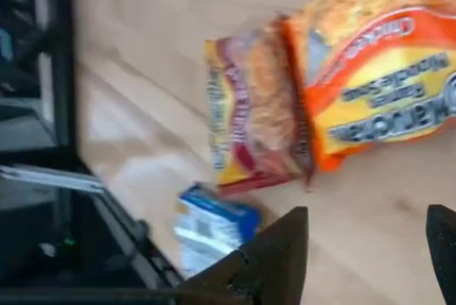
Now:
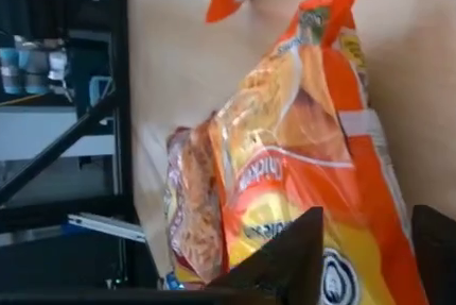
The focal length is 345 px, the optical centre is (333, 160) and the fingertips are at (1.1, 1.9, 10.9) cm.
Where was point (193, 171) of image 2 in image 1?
[269, 61]
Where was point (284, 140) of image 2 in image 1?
[418, 1]
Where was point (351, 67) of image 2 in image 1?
out of view
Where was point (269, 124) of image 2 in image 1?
out of view
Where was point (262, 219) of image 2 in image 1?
[377, 75]
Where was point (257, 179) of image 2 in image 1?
[373, 43]
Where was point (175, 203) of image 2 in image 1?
[232, 100]
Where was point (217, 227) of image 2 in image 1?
[292, 111]
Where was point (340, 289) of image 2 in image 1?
out of view
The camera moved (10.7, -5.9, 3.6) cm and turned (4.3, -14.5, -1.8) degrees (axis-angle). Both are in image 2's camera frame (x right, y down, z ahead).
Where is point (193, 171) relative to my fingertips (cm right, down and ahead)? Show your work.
Same point in image 1: (269, 61)
Lens distortion: small
Without the rotation = (269, 61) rotated by (-4.3, 14.5, 1.8) degrees = (360, 89)
Shift in x = 360 - 193 = 167 px
Pixels from centre = 360 - 333 = 27 px
Depth = (focal length × move right - pixels from centre × move ahead) / shift = (345 × 10.7 - 27 × 3.6) / 167 = (3691.5 - 97.2) / 167 = 3594.3 / 167 = 21.5 cm
Right of the camera = (x - centre x) × depth / focal length = (193 - 333) × 21.5 / 345 = -8.7 cm
Down from the camera = (y - centre y) × depth / focal length = (171 - 160) × 21.5 / 345 = 0.7 cm
From the fingertips = (right, down, depth) - fingertips = (-8.7, 0.7, 21.5) - (1.1, 1.9, 10.9) = (-9.8, -1.2, 10.6) cm
If I closed now, would that point be between the fingertips? no
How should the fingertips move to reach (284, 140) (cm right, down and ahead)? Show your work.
Same point in image 1: (418, 1)
Lens distortion: small
Without the rotation = (418, 1) rotated by (-4.3, 14.5, 1.8) degrees = (520, 21)
Shift in x = 520 - 284 = 236 px
Pixels from centre = 520 - 333 = 187 px
Depth = (focal length × move right - pixels from centre × move ahead) / shift = (345 × 10.7 - 187 × 3.6) / 236 = (3691.5 - 673.2) / 236 = 3018.3 / 236 = 12.8 cm
Right of the camera = (x - centre x) × depth / focal length = (284 - 333) × 12.8 / 345 = -1.8 cm
Down from the camera = (y - centre y) × depth / focal length = (140 - 160) × 12.8 / 345 = -0.7 cm
From the fingertips = (right, down, depth) - fingertips = (-1.8, -0.7, 12.8) - (1.1, 1.9, 10.9) = (-2.9, -2.6, 1.9) cm
If I closed now, would that point be between the fingertips? no
